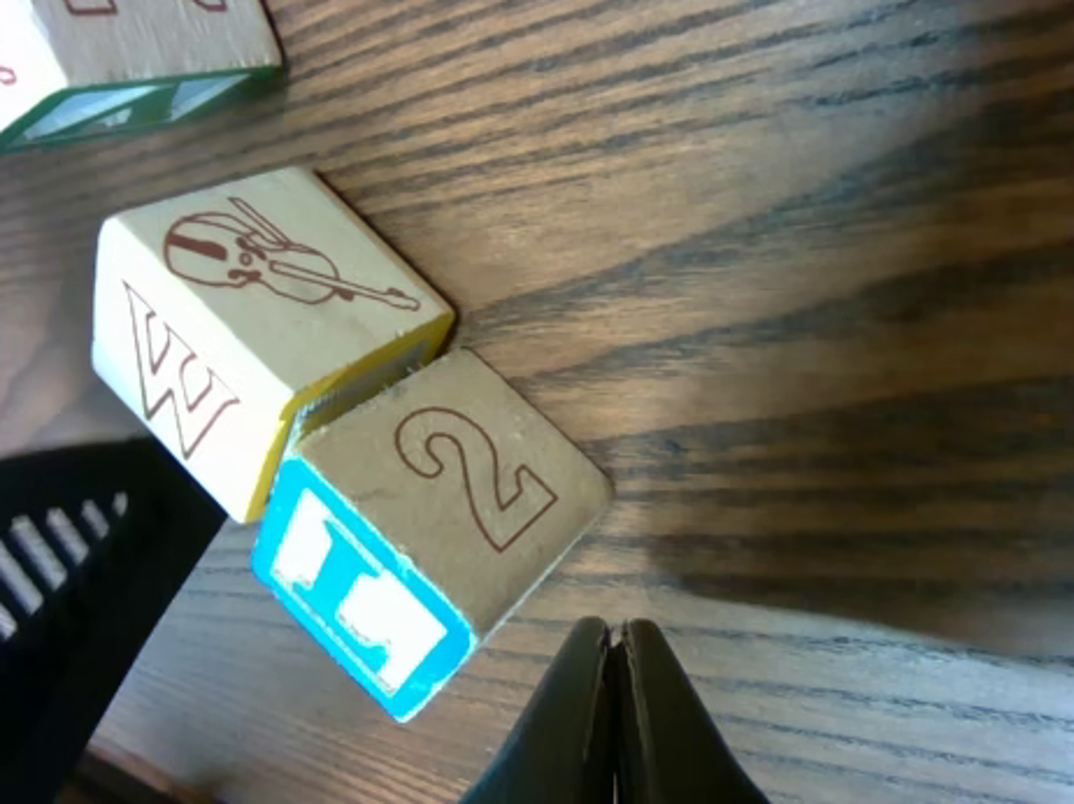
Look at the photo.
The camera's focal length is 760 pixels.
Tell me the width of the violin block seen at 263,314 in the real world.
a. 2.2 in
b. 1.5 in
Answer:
b
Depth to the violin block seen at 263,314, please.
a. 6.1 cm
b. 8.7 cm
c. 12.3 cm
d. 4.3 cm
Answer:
b
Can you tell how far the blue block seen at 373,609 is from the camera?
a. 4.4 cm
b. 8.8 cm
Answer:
b
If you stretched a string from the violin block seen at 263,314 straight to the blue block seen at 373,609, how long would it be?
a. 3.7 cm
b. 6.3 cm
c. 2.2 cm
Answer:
a
